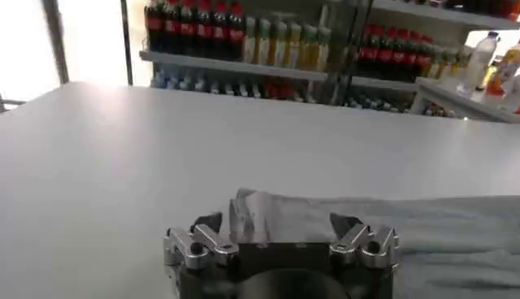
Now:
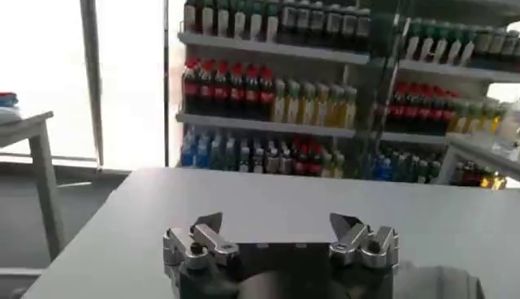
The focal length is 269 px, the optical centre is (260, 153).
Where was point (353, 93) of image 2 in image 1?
[326, 34]
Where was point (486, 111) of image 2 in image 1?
[459, 58]
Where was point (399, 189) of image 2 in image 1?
[345, 113]
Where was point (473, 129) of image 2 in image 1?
[443, 75]
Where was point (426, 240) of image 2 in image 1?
[354, 149]
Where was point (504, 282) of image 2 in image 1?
[413, 178]
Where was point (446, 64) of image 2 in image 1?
[424, 5]
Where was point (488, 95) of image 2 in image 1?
[466, 43]
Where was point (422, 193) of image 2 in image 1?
[367, 117]
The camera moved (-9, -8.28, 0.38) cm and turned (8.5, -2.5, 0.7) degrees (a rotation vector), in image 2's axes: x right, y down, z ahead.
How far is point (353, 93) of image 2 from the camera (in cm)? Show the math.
Match in image 1: (326, 34)
Lens distortion: small
Corrected for the turn = (326, 34) rotated by (-8.5, 2.5, -0.7) degrees = (334, 77)
Disparity in x = 334 - 353 = -19 px
Pixels from centre = 334 - 260 = 74 px
Depth = (focal length * move right - pixels from centre * move ahead) / disparity = (269 * (-9) - 74 * 0.38) / (-19) = (-2421 - 28.12) / (-19) = -2449.12 / (-19) = 128.9 cm
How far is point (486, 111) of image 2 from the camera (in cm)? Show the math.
Match in image 1: (459, 58)
Lens distortion: small
Corrected for the turn = (459, 58) rotated by (-8.5, 2.5, -0.7) degrees = (468, 96)
Disparity in x = 468 - 486 = -18 px
Pixels from centre = 468 - 260 = 208 px
Depth = (focal length * move right - pixels from centre * move ahead) / disparity = (269 * (-9) - 208 * 0.38) / (-18) = (-2421 - 79.04) / (-18) = -2500.04 / (-18) = 138.9 cm
